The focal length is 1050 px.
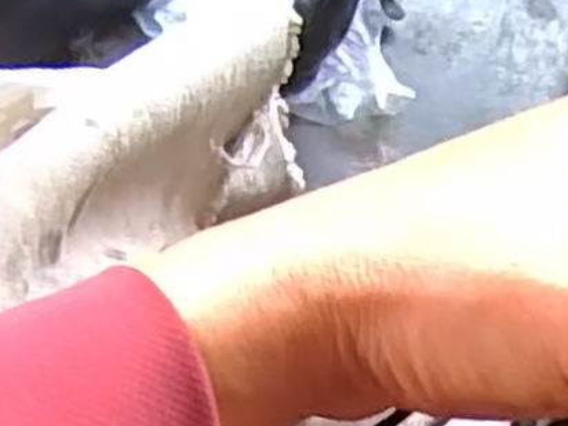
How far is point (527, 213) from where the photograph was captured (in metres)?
0.203

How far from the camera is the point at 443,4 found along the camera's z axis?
791 mm

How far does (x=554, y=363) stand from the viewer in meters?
0.193

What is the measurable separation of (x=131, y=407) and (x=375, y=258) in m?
0.053

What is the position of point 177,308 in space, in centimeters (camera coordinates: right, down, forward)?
(-2.0, 1.8, 19.6)

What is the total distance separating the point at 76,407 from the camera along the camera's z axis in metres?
0.184

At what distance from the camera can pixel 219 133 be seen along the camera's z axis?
1.189 feet

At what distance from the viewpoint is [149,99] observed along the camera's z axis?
12.08 inches

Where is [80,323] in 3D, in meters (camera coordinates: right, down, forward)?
(-0.038, 0.021, 0.194)

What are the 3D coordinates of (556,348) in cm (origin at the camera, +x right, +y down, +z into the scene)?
(4.8, 2.4, 19.2)

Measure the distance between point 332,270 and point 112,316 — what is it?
43 millimetres

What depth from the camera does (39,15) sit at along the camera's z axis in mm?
670

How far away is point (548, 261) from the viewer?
0.637 feet

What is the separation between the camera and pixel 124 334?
0.633ft
